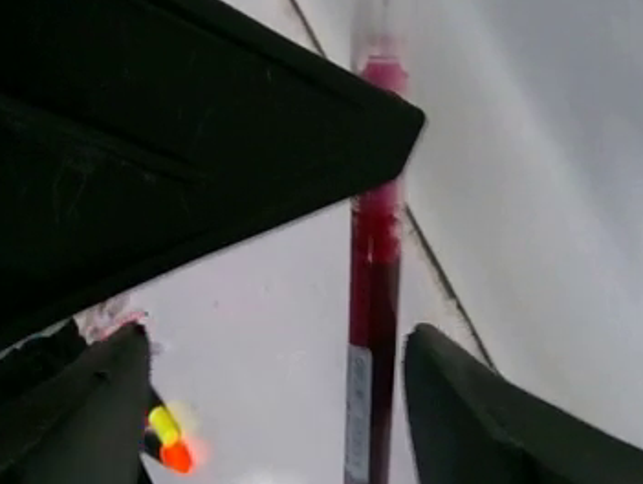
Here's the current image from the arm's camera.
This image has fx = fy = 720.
[INFO] depth of the orange marker at (169,440) (m): 0.691
[INFO] the surface at (579,151) camera distance (m): 0.261
[INFO] range the surface at (79,138) to the orange marker at (169,440) (m): 0.643
[INFO] the surface at (345,259) distance from lens (m): 0.389
[INFO] Euclidean the surface at (532,472)–the surface at (74,215) (m): 0.065
[INFO] the surface at (625,296) distance from the surface at (579,151) (m): 0.056
[INFO] measured depth of the surface at (74,215) (m): 0.096
